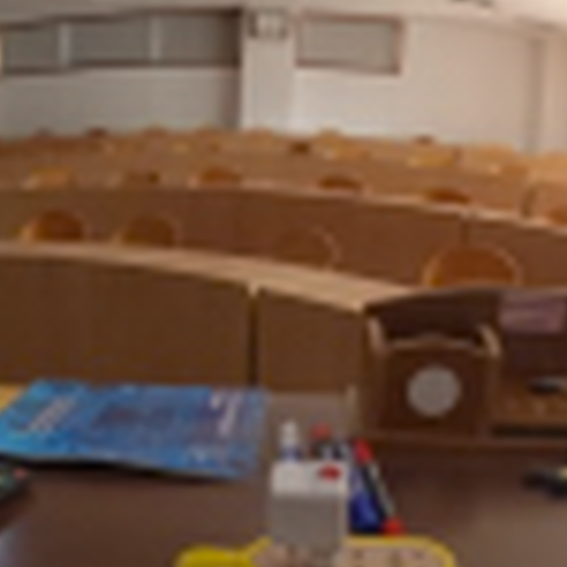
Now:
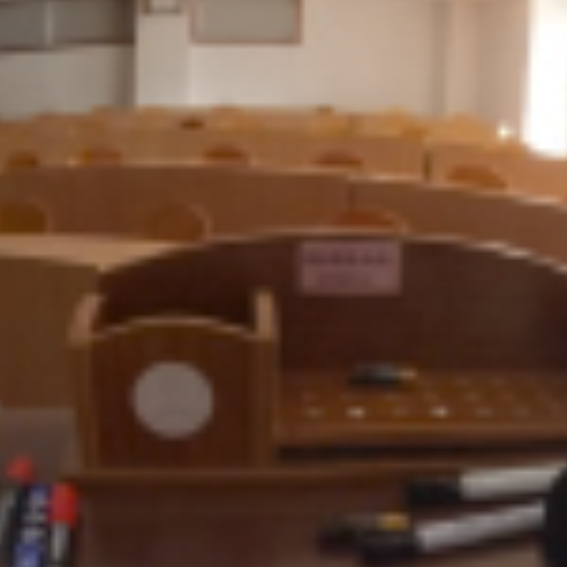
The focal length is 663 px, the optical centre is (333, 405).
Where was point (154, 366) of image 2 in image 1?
[426, 370]
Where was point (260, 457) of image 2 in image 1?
[481, 431]
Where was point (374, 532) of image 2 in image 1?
[556, 477]
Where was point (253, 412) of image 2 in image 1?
[481, 402]
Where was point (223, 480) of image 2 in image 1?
[458, 444]
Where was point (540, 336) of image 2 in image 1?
out of view
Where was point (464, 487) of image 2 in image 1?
out of view
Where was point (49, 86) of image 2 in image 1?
[156, 103]
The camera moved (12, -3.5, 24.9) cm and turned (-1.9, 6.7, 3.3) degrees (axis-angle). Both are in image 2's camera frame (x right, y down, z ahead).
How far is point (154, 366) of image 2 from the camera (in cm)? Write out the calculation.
Same point in image 1: (426, 370)
Lens distortion: small
With the camera's turn undone = (426, 370) rotated by (1.9, -6.7, -3.3) degrees = (345, 345)
Disparity in x = 345 - 154 = 191 px
Pixels from centre = 345 - 333 = 12 px
Depth = (focal length × move right - pixels from centre × move ahead) / disparity = (663 × 12 - 12 × 24.9) / 191 = (7956 - 298.8) / 191 = 7657.2 / 191 = 40.1 cm
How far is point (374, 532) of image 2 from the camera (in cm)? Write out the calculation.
Same point in image 1: (556, 477)
Lens distortion: too large to triangulate
Estimated depth ≈ 36.9 cm
